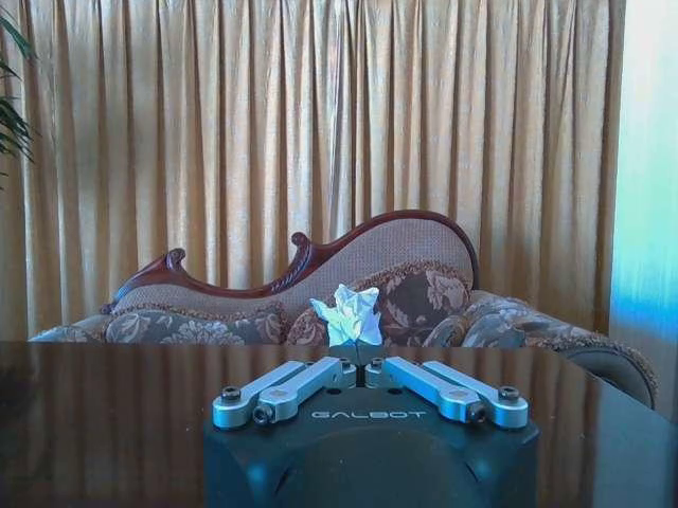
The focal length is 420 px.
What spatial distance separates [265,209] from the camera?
2.385 m

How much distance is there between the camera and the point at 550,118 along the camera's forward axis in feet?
7.838

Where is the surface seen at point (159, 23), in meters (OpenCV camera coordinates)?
(-0.983, -1.311, 2.304)

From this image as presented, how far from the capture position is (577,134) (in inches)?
94.26

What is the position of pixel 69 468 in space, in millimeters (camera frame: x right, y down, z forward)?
(-227, 181, 351)

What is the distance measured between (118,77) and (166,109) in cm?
32.0

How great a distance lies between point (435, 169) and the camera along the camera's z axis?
2.416m

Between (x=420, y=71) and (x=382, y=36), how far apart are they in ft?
0.947

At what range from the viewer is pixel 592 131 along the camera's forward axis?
93.36 inches

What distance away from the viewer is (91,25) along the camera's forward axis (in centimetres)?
229.8

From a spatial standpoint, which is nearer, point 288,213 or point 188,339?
point 188,339

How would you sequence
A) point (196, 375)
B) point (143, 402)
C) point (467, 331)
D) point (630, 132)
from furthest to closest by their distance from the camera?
point (630, 132) → point (467, 331) → point (196, 375) → point (143, 402)

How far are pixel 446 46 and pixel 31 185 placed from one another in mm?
2510

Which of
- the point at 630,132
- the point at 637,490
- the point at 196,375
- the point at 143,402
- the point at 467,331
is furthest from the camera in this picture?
the point at 630,132

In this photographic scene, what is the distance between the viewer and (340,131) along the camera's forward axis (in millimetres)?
2351

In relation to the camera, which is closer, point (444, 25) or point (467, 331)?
point (467, 331)

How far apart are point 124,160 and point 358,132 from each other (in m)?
1.354

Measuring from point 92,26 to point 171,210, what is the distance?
43.28 inches

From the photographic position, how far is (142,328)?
159.0cm

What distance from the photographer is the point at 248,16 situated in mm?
2303

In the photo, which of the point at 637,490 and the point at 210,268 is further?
the point at 210,268

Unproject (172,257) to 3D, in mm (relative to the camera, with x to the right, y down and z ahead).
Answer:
(-738, 4, 1878)

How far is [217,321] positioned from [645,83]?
2117mm
